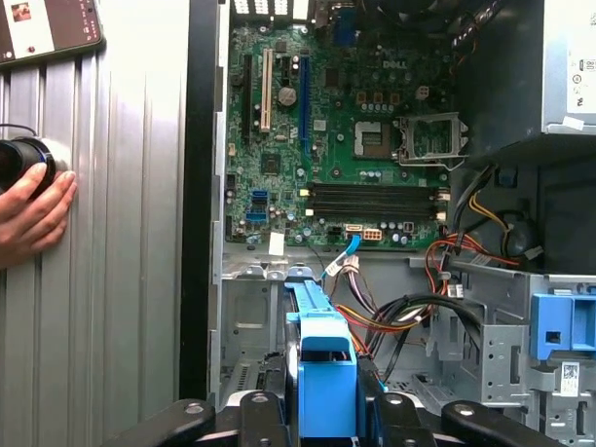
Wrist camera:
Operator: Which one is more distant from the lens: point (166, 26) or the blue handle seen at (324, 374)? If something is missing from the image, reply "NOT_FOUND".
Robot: Point (166, 26).
